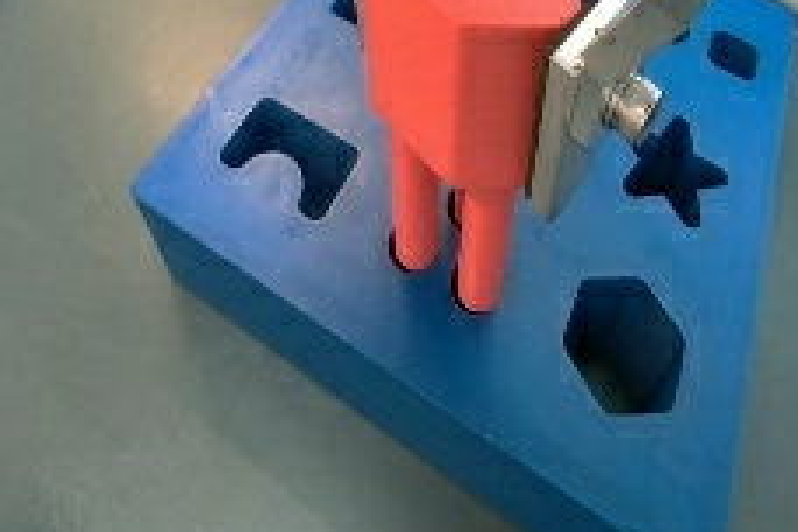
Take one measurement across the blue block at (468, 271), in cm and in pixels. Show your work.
True size ≈ 23.6 cm
Edges: (153, 229), (753, 310)
Apparent size = √((753 − 153)² + (310 − 229)²) = 605 px
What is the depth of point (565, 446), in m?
0.176
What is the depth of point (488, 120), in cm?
12.5
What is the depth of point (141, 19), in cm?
33.0
